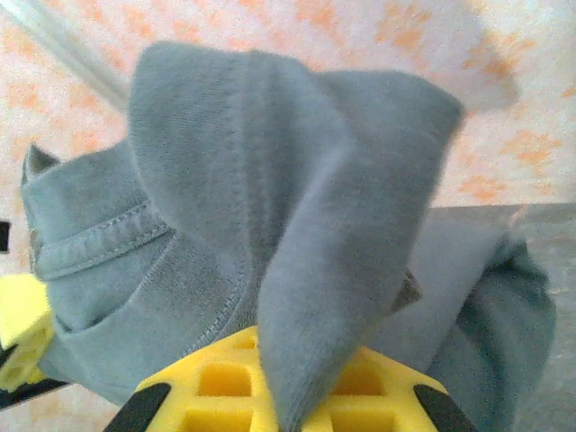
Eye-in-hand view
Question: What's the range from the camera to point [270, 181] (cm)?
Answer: 8.6 centimetres, roughly.

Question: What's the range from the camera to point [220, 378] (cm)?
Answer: 7.1 centimetres, roughly.

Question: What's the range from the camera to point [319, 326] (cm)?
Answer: 6.1 centimetres, roughly.

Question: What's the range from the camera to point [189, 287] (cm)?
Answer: 10.6 centimetres, roughly.

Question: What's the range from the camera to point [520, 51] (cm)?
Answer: 31.6 centimetres, roughly.

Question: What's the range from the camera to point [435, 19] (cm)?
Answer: 32.8 centimetres, roughly.

